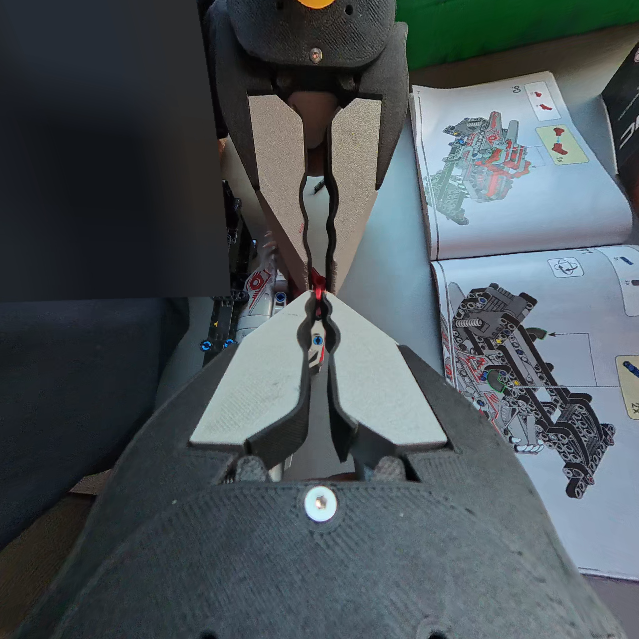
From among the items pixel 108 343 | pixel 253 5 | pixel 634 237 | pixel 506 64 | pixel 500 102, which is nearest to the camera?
pixel 253 5

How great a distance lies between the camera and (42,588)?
0.22 meters

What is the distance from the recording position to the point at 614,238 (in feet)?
0.61

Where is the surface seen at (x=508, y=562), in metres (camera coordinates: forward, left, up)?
(0.043, -0.030, -0.039)

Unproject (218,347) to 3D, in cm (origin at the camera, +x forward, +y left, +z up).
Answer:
(15.2, 5.7, -1.6)

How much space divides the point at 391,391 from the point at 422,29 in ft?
1.20

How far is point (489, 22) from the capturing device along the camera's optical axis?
256mm

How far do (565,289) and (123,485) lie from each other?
0.24 m

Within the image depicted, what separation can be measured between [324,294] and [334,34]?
0.382 feet

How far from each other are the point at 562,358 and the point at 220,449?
204mm

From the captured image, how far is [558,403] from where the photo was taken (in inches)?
6.43

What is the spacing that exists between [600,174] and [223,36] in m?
0.26

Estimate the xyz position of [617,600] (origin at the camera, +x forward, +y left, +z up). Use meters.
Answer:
(0.132, -0.146, -0.138)

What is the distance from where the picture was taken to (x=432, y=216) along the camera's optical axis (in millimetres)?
210

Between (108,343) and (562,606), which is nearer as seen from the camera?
(562,606)

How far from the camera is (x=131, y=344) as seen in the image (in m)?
0.18

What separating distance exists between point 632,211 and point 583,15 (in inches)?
8.34

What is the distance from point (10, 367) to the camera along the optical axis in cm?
12.0

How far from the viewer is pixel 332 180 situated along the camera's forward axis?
0.453 ft

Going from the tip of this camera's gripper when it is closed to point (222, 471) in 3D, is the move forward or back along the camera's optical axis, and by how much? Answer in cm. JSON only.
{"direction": "back", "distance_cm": 9.4}

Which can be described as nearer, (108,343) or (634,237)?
(108,343)

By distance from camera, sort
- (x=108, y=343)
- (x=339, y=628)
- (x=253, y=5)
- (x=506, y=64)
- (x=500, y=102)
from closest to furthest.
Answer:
(x=339, y=628) < (x=253, y=5) < (x=108, y=343) < (x=500, y=102) < (x=506, y=64)

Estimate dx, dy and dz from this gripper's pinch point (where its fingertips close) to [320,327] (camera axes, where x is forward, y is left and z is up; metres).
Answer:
(0.013, -0.001, -0.019)

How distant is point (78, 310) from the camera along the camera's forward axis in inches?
5.74

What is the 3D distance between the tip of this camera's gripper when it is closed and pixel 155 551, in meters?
0.12

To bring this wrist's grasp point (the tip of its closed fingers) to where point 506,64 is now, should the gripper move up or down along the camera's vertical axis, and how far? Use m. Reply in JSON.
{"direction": "up", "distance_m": 0.244}

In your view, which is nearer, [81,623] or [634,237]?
[81,623]
